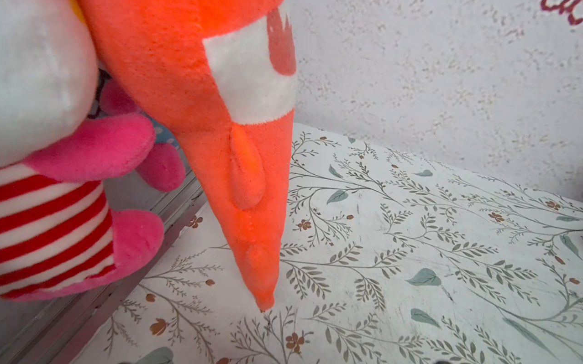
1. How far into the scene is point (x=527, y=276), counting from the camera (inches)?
10.6 inches
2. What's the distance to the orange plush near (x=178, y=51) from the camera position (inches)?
4.5 inches
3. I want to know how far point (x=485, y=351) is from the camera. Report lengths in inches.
8.3 inches
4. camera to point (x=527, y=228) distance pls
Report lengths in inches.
12.6 inches
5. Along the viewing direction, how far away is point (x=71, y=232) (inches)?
5.6 inches
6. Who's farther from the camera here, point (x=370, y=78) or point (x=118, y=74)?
Point (x=370, y=78)
